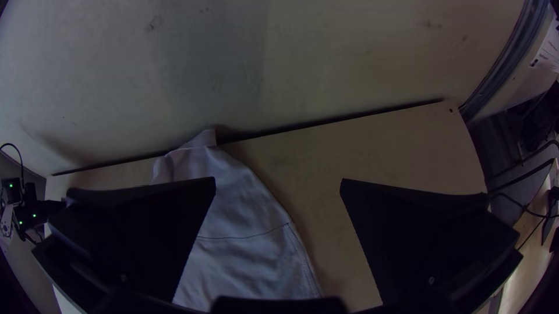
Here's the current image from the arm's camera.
How far off is the t-shirt at pixel (239, 210) from whoever took this picture?
A. 113 mm
B. 222 mm
B. 222 mm
How far back from the lens is the spot at pixel (258, 166)?
A. 163 mm
B. 248 mm
C. 107 mm
D. 70 mm
B. 248 mm
Find the depth of the spot at pixel (303, 206).
A. 218 mm
B. 319 mm
C. 465 mm
A. 218 mm
Would you say the spot at pixel (435, 74) is behind the spot at pixel (189, 204), depth-wise, from the camera's view?
A. Yes
B. No
A. Yes
